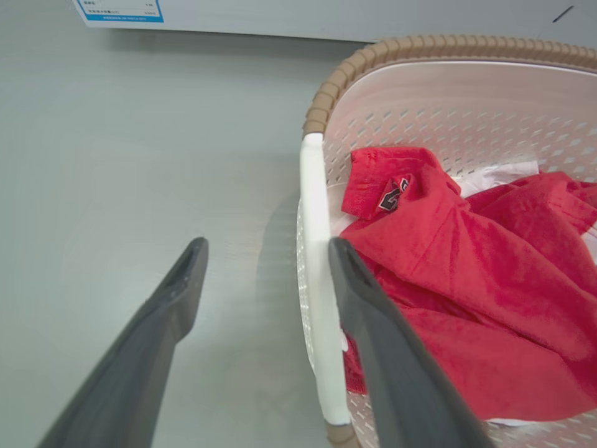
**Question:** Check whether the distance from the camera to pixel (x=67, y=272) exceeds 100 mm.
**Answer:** Yep

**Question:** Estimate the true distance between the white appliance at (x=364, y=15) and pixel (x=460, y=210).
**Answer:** It comes to 211 mm.

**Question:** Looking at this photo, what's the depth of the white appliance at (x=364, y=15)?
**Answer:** Close to 294 mm.

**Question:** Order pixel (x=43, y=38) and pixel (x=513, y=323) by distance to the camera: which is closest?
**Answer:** That would be pixel (x=513, y=323).

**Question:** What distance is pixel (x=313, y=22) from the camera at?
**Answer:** Depth: 298 mm.

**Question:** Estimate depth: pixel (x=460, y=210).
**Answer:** It's 207 mm away.

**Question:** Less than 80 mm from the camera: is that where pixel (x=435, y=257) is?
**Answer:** Nope

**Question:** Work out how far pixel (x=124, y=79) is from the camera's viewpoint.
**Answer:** Approximately 298 mm.

